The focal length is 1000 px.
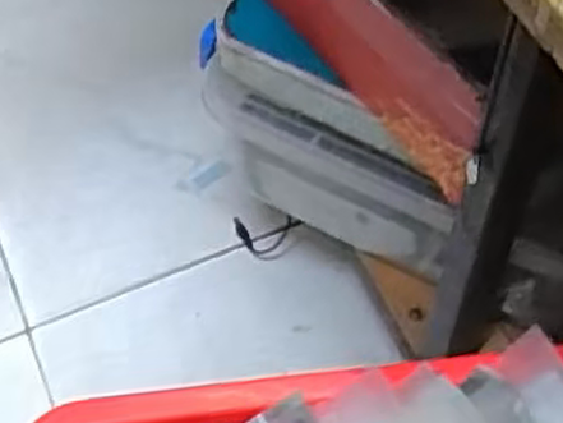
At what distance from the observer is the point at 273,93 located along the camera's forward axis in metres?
0.762

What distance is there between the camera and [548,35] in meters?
0.262

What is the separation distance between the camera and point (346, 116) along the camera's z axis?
728mm

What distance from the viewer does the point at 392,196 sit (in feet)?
2.502

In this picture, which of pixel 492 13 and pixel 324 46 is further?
pixel 324 46

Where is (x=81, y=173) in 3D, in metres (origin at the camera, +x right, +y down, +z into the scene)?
(-0.229, -0.044, 1.144)

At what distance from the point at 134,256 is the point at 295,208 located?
0.887ft

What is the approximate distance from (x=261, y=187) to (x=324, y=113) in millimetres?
156

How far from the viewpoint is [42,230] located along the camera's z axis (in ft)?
3.639

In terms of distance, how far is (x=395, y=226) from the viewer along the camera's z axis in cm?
81.8

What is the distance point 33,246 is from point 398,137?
1.782ft

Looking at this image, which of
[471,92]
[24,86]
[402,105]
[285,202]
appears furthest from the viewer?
[24,86]

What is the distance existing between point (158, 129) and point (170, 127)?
0.014 meters

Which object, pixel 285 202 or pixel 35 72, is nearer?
pixel 285 202

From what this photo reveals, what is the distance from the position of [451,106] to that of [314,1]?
148 millimetres

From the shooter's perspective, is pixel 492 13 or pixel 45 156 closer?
pixel 492 13

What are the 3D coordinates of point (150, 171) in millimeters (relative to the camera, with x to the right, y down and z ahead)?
(-149, -45, 1136)

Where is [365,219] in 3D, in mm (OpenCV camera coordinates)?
(69, 6, 827)

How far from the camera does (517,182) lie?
66.0 cm

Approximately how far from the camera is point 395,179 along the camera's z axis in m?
0.747

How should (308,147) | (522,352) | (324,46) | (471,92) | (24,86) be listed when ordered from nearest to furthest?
(522,352)
(471,92)
(324,46)
(308,147)
(24,86)

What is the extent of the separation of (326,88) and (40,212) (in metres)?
0.514

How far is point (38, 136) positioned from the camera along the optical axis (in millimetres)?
1175
